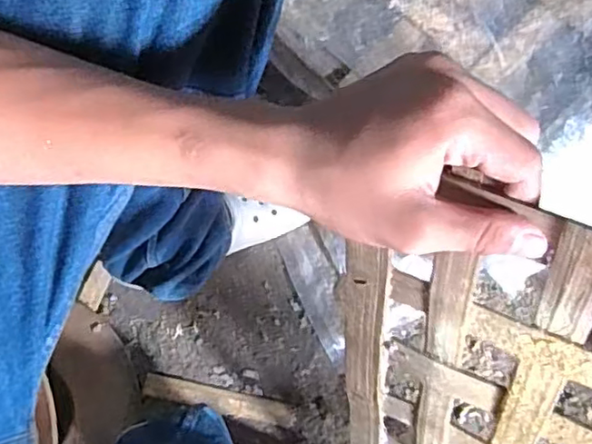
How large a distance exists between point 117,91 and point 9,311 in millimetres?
142

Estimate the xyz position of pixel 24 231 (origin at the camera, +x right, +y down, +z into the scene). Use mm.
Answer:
(-143, 5, 328)

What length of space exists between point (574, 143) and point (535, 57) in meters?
0.066

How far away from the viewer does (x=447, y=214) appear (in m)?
0.258

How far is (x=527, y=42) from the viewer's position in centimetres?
43.5

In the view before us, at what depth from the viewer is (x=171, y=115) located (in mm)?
262

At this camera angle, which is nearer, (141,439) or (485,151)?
(485,151)

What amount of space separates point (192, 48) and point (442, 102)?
0.149m

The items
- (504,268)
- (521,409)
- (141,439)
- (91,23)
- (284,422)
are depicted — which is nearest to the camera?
(91,23)

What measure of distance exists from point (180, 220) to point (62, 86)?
0.316 metres

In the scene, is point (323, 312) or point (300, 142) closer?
point (300, 142)

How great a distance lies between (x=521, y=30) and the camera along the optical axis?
43.8 centimetres

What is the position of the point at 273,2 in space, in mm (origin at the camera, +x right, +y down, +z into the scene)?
(-12, -119, 336)

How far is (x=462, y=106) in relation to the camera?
24.4 cm

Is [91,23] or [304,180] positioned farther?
[91,23]

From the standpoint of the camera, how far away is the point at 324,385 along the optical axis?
2.354ft

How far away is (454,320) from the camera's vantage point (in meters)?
0.340

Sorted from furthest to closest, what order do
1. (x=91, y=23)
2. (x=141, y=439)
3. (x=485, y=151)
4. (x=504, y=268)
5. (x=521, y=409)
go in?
(x=141, y=439) > (x=504, y=268) > (x=521, y=409) > (x=91, y=23) > (x=485, y=151)

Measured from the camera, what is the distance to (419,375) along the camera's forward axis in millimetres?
405

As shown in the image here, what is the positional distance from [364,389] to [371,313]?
100 mm

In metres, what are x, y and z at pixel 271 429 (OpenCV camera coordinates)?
(-0.028, 0.236, 0.705)

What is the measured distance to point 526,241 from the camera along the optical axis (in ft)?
0.880

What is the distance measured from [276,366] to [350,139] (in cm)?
50.2
